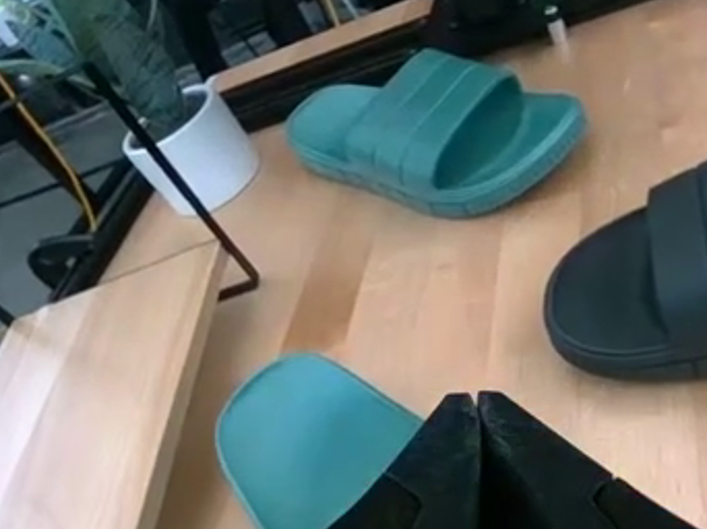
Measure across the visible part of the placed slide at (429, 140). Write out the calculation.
Physical size ≈ 10.5 cm
Edges: (407, 204), (460, 58)
Apparent size = √((460 - 407)² + (204 - 58)²) = 155 px
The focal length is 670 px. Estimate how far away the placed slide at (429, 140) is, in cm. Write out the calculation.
Depth = focal length × physical size / apparent size = 670 × 10.5 / 155 = 45.4 cm
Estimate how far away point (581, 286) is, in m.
0.315
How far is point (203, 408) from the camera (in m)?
0.427
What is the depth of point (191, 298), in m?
0.428
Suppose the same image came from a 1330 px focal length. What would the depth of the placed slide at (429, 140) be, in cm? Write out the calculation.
Depth = focal length × physical size / apparent size = 1330 × 10.5 / 155 = 90.1 cm
